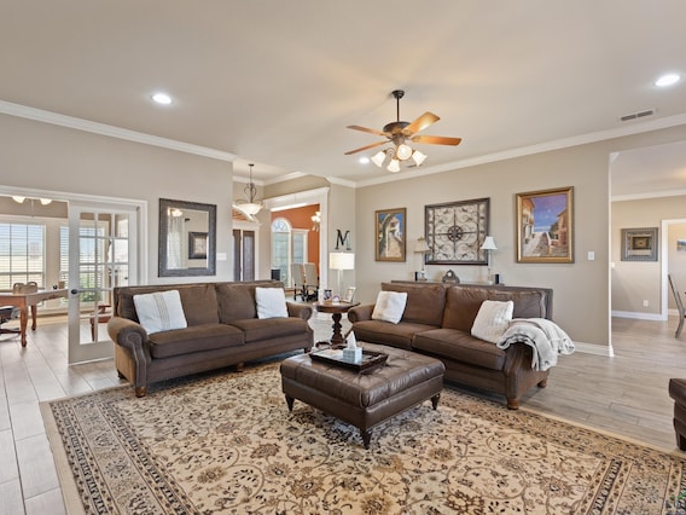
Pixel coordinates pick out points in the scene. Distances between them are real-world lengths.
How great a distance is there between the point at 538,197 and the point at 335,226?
3.68 metres

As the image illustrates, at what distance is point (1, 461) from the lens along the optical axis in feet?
7.35

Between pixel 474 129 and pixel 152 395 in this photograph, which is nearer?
pixel 152 395

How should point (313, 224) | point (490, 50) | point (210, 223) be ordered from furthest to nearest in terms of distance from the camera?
point (313, 224), point (210, 223), point (490, 50)

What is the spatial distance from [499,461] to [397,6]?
2.95 meters

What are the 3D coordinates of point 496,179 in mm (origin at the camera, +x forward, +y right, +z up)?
(5505, 2425, 1225)

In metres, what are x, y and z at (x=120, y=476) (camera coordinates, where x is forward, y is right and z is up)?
(2.06, -1.27, -1.25)

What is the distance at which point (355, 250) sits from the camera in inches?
298

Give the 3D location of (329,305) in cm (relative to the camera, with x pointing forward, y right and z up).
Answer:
(469, -18, -63)

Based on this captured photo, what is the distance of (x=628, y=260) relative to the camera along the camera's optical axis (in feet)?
25.6

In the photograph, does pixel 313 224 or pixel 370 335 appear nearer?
pixel 370 335

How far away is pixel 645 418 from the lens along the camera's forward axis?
8.90 feet

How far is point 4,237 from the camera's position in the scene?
7238 millimetres

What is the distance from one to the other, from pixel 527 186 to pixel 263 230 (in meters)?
6.05

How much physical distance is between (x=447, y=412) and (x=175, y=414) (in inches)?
86.2

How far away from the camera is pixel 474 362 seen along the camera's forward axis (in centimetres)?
312

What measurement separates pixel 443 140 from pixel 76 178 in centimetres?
424

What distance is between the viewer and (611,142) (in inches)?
175

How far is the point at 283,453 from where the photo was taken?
2.26 meters

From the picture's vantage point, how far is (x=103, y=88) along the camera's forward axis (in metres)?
3.48

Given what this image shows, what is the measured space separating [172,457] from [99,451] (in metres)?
0.51

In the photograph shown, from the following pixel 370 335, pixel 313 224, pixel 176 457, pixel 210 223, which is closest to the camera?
pixel 176 457

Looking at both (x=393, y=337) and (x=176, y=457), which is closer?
(x=176, y=457)
